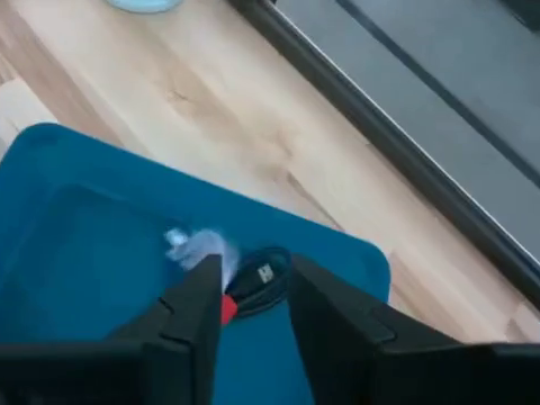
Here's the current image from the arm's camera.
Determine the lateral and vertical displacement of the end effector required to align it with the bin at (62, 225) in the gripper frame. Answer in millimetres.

129 mm left, 54 mm down

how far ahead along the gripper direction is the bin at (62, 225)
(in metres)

About 0.154 m

